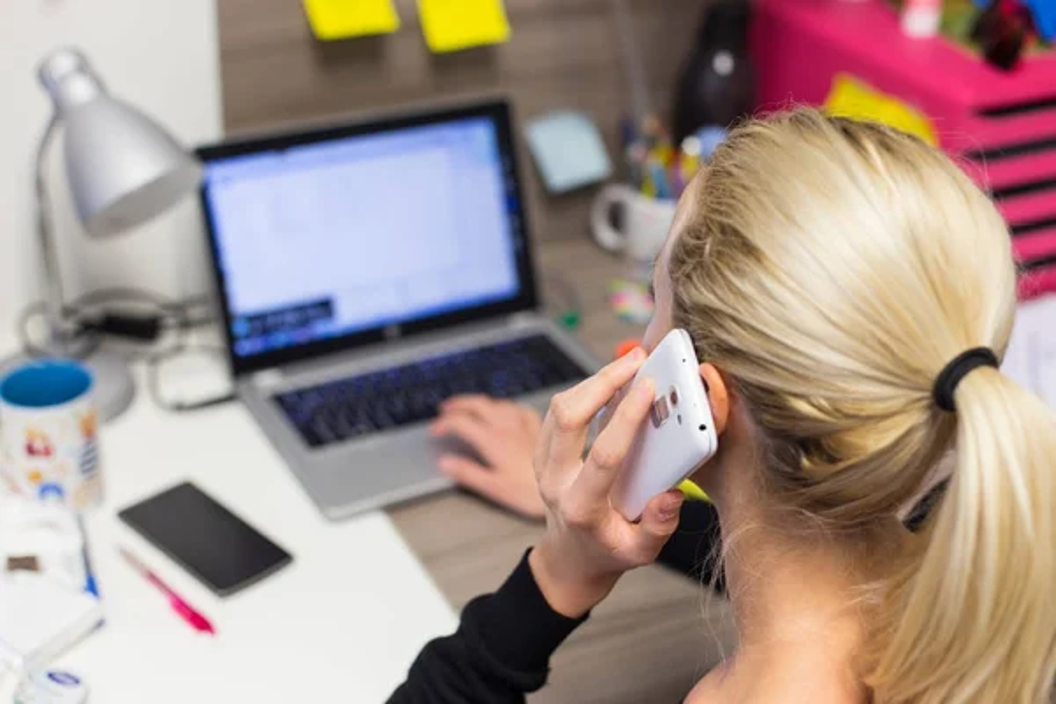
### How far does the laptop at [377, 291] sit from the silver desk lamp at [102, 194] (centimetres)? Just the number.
34

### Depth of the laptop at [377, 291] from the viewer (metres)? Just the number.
1.92

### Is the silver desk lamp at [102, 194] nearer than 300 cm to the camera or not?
yes

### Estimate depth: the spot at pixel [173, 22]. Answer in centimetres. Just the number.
188

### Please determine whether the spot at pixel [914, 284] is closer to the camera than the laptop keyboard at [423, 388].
yes

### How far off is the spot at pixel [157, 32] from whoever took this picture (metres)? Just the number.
1.88

